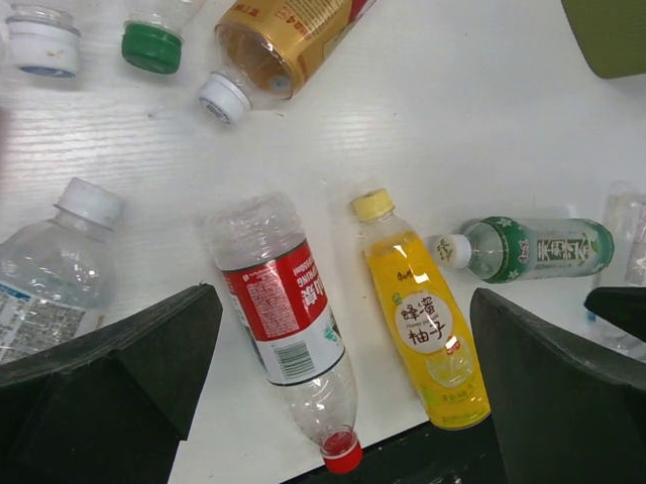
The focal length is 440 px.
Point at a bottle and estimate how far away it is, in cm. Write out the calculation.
Position in the image: (430, 330)
Edge pixels: (368, 194), (472, 425)
Size in pixels = √((472 - 368)² + (425 - 194)²) = 253 px
Physical size ≈ 21.8 cm
Distance from the camera = focal length · physical size / size in pixels = 440 · 21.8 / 253 = 37.9 cm
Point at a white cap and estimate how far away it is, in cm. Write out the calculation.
Position in the image: (88, 201)
Edge pixels: (84, 219), (97, 186)
Size in pixels = √((97 - 84)² + (219 - 186)²) = 35 px
Physical size ≈ 1.9 cm
Distance from the camera = focal length · physical size / size in pixels = 440 · 1.9 / 35 = 23.9 cm
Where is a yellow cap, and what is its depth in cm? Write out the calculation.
Position in the image: (373, 204)
Edge pixels: (356, 212), (390, 197)
Size in pixels = √((390 - 356)² + (212 - 197)²) = 37 px
Physical size ≈ 2.9 cm
Distance from the camera = focal length · physical size / size in pixels = 440 · 2.9 / 37 = 34.5 cm
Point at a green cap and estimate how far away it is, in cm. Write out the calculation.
Position in the image: (150, 44)
Edge pixels: (146, 70), (157, 27)
Size in pixels = √((157 - 146)² + (70 - 27)²) = 44 px
Physical size ≈ 2.5 cm
Distance from the camera = focal length · physical size / size in pixels = 440 · 2.5 / 44 = 25.0 cm
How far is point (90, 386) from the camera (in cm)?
7.9
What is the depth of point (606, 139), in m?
0.554
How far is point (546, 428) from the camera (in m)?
0.089
